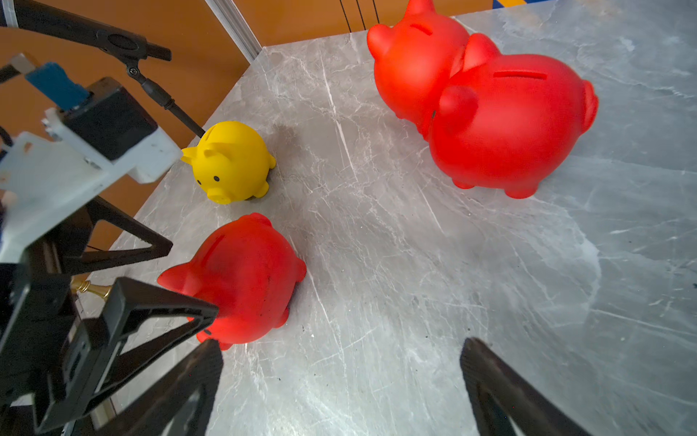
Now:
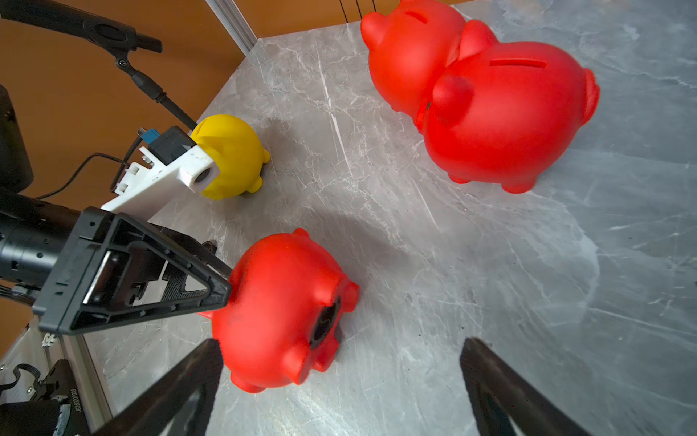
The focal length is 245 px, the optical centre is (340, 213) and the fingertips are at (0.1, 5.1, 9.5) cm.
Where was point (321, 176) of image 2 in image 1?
[326, 182]
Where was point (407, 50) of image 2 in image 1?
[412, 60]
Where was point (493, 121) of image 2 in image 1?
[496, 129]
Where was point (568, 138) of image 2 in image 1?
[569, 146]
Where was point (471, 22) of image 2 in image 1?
[475, 35]
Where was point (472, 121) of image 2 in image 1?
[476, 129]
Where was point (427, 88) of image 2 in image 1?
[432, 97]
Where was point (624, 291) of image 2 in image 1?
[625, 293]
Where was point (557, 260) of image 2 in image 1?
[560, 263]
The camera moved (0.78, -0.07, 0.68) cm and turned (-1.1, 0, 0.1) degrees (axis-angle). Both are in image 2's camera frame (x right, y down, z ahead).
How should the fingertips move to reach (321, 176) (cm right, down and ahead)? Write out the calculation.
Match in image 1: (326, 182)
Lens distortion: small
Without the rotation = (326, 182) rotated by (1.1, 0, -0.1) degrees = (326, 177)
Parallax in x = 326 − 321 = 5 px, too small to triangulate
Estimated depth ≈ 34.2 cm
Right of the camera ≈ -2.8 cm
Down from the camera ≈ -4.7 cm
Offset = (right, down, depth) − fingertips = (-2.8, -4.7, 34.2) − (0.1, 5.1, 9.5) = (-2.9, -9.8, 24.7) cm
Between the fingers? no
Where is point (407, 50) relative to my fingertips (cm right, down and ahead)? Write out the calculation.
Match in image 1: (412, 60)
Lens distortion: small
Without the rotation = (412, 60) rotated by (1.1, 0, -0.1) degrees = (413, 53)
Parallax in x = 413 − 407 = 6 px, too small to triangulate
Estimated depth ≈ 24.4 cm
Right of the camera ≈ 6.7 cm
Down from the camera ≈ -15.1 cm
Offset = (right, down, depth) − fingertips = (6.7, -15.1, 24.4) − (0.1, 5.1, 9.5) = (6.6, -20.2, 14.9) cm
Between the fingers? no
